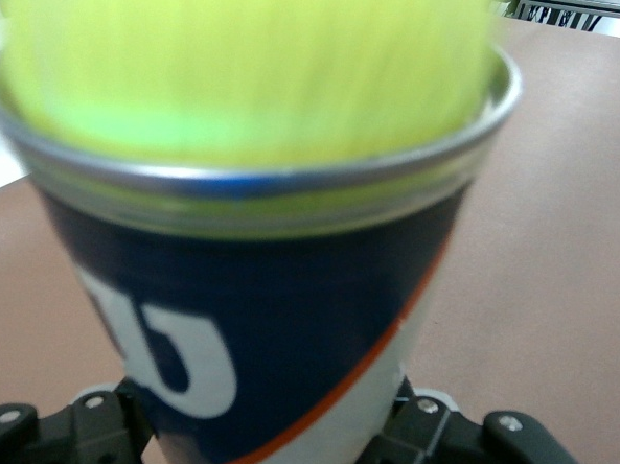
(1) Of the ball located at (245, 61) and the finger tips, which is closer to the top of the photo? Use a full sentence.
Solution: The ball located at (245, 61) is closer to the top edge than the finger tips.
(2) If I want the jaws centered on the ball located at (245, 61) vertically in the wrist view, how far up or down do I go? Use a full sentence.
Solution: To line the gripper up with the ball located at (245, 61) in its own frame, it must move 3.8 in up.
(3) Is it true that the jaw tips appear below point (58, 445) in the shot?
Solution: No.
